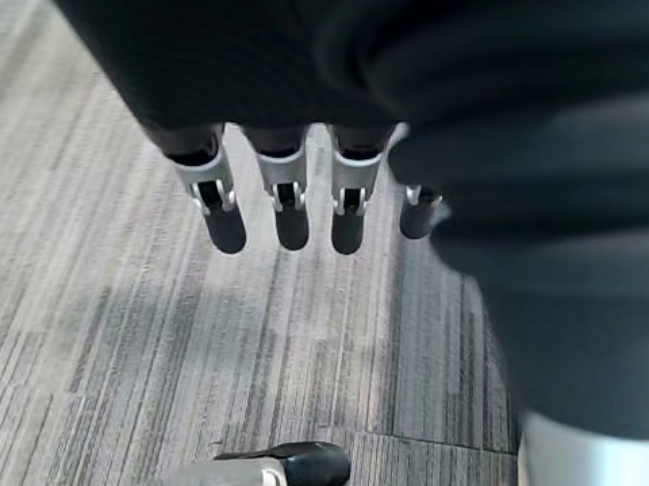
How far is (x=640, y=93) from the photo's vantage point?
1.98 inches

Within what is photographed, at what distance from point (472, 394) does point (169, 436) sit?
41.5cm

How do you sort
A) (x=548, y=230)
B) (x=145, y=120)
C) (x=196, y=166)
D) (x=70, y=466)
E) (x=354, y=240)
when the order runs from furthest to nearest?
(x=70, y=466), (x=354, y=240), (x=196, y=166), (x=145, y=120), (x=548, y=230)

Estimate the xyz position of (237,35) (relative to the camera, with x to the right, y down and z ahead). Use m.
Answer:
(-0.014, -0.032, 0.068)

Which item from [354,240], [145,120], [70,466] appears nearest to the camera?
[145,120]

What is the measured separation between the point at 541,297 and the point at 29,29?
3.045 ft

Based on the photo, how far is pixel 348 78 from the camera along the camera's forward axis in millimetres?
69

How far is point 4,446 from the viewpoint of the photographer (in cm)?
47.0

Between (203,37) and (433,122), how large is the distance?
3.9cm

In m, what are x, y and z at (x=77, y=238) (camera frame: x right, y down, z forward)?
(-0.354, -0.006, 0.582)

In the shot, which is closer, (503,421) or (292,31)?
(292,31)

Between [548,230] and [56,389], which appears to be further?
[56,389]

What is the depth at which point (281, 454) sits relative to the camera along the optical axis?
1.561 feet

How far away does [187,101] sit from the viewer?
0.081 m

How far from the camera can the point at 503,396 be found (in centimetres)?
57.5

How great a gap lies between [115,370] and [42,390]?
9.0 centimetres

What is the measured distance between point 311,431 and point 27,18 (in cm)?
83.2

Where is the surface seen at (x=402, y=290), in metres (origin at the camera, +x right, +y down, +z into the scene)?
(0.117, 0.074, 0.615)

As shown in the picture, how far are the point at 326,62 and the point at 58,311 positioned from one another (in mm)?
606

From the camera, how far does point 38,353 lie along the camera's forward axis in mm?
516

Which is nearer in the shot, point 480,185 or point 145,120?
point 480,185

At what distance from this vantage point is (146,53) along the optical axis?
0.237 ft

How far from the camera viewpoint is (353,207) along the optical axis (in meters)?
0.172
